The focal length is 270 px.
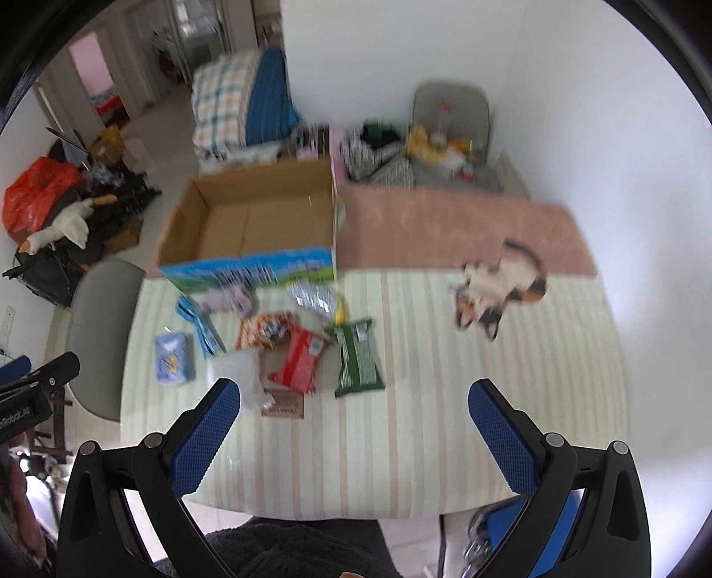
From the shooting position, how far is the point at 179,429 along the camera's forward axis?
7.0cm

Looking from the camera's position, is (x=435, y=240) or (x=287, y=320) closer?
(x=287, y=320)

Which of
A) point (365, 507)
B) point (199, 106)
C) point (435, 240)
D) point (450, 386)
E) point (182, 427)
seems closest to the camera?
point (182, 427)

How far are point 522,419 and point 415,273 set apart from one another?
0.46 m

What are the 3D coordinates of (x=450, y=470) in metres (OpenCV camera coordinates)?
(0.158, 0.277, 0.369)

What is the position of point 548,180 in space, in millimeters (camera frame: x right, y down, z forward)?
(674, -420, 709)

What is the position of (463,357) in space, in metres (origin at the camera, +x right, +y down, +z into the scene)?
(0.194, 0.099, 0.455)

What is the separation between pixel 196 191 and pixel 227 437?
511 millimetres

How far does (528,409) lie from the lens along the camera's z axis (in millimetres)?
408

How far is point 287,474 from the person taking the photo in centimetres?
36.4

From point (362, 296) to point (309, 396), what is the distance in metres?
0.20

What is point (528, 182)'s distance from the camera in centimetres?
82.8

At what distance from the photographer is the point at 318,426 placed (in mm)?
403

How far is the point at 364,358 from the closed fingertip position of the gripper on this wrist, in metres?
0.29

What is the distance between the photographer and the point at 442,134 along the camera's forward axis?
1.04 m

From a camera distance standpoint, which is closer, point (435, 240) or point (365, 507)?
point (365, 507)

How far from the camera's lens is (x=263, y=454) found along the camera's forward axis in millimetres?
377

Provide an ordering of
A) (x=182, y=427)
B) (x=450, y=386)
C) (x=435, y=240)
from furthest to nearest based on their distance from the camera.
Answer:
(x=435, y=240) → (x=450, y=386) → (x=182, y=427)

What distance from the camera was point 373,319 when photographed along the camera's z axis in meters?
0.48

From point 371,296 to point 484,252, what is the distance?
0.28 metres

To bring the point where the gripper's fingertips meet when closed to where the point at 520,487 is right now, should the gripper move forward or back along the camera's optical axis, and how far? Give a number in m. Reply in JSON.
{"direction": "back", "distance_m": 0.070}

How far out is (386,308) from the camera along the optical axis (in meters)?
0.49

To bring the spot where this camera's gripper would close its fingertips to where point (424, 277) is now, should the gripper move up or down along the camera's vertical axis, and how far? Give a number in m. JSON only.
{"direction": "up", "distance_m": 0.083}

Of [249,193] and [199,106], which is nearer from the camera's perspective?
[249,193]

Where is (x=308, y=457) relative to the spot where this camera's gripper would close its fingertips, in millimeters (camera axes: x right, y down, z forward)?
(-72, 209, 249)

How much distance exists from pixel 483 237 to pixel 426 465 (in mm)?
488

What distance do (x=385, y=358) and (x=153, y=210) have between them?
1983mm
